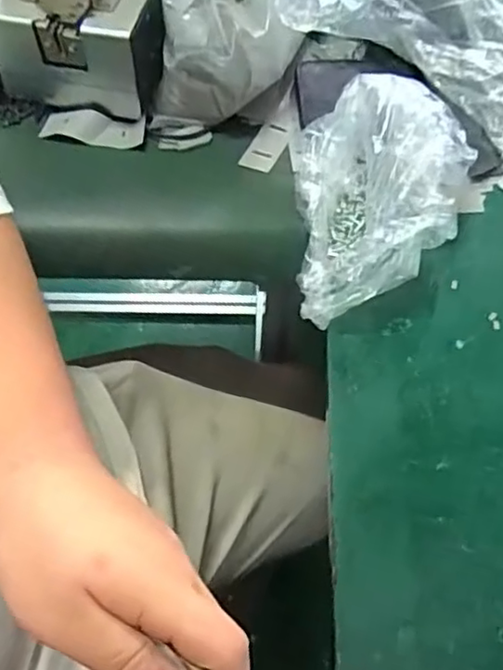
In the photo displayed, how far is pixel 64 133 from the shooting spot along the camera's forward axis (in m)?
0.500

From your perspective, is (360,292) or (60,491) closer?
(60,491)

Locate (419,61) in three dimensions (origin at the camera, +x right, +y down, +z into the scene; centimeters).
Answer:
(12.7, -21.1, 51.7)

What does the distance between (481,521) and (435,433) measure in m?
0.056

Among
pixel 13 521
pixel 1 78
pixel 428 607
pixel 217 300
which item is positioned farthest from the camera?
pixel 217 300

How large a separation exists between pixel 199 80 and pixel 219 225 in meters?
0.110

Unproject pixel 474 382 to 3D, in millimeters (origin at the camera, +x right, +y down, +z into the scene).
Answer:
(141, 32, 418)

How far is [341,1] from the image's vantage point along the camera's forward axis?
45.1 cm

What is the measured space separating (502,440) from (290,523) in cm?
24.3

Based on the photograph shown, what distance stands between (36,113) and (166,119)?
0.115 metres

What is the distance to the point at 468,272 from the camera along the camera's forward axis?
460mm

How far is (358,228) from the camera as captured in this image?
1.524ft

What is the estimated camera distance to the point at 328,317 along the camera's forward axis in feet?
1.381

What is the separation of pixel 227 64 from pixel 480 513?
344mm

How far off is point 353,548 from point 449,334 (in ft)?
0.519

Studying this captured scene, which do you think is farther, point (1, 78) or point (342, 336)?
point (1, 78)

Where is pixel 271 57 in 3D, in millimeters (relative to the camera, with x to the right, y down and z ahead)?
(13, -203, 477)

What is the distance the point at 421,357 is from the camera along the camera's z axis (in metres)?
0.423

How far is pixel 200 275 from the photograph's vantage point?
1.522 ft

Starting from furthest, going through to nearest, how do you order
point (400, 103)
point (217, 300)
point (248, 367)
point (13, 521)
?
1. point (217, 300)
2. point (248, 367)
3. point (400, 103)
4. point (13, 521)

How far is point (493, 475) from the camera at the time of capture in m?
0.386

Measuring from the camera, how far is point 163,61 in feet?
1.585

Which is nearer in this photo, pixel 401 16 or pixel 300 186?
pixel 300 186
